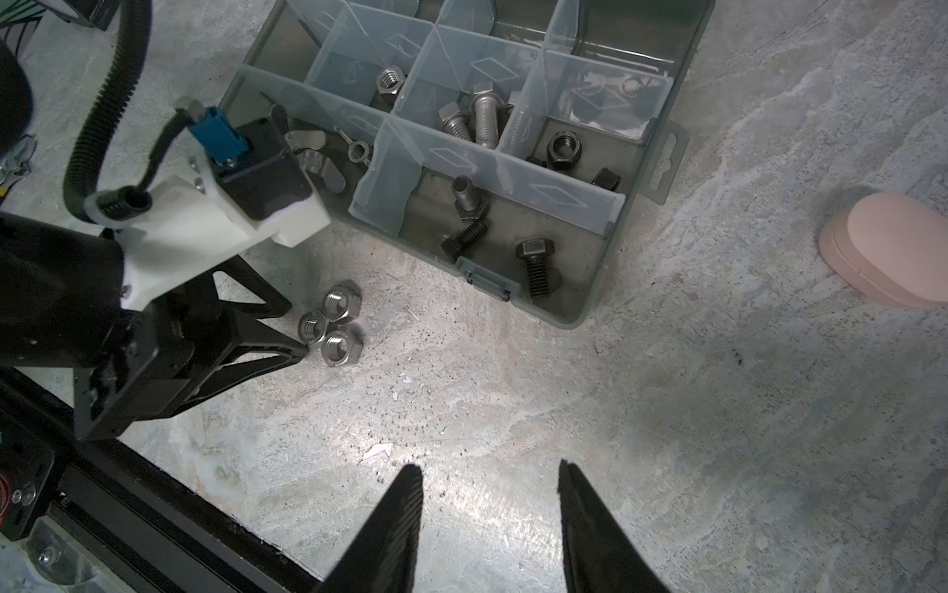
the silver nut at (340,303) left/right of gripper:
left
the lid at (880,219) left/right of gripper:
right
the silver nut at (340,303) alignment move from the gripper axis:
left 0.106 metres; down 0.032 metres
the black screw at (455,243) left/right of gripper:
left
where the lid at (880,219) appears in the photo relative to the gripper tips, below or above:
above
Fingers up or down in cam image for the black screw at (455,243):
up
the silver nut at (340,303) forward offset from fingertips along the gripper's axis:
0.158 metres
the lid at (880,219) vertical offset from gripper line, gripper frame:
up 0.042 metres
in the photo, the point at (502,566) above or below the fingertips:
below
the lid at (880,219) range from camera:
0.168 metres
